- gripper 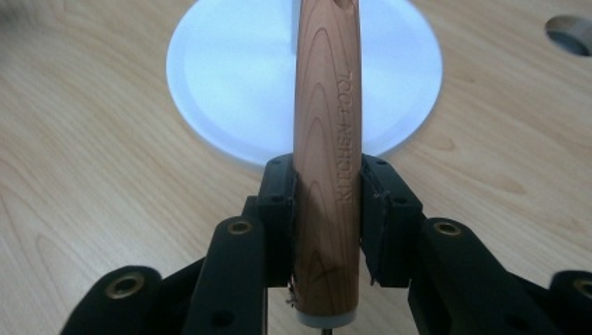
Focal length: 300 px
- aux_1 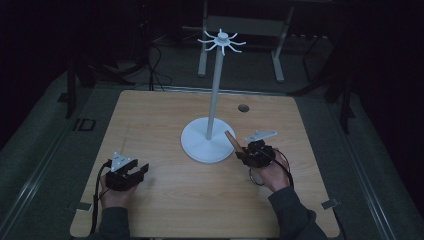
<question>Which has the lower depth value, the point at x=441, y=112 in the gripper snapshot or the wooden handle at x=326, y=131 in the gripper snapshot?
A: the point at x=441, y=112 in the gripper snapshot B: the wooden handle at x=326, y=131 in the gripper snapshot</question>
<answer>B</answer>
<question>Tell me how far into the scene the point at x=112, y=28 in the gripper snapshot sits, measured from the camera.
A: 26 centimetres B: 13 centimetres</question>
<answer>A</answer>
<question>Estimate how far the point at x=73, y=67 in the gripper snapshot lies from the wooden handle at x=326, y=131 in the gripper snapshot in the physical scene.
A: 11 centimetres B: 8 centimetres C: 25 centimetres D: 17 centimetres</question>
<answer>C</answer>
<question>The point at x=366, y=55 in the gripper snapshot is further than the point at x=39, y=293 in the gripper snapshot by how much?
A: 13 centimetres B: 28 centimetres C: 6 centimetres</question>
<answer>C</answer>
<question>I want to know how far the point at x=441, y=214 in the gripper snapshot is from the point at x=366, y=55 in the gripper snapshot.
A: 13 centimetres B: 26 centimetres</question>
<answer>A</answer>
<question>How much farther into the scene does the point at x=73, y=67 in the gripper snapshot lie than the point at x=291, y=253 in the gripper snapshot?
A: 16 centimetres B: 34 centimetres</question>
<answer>A</answer>
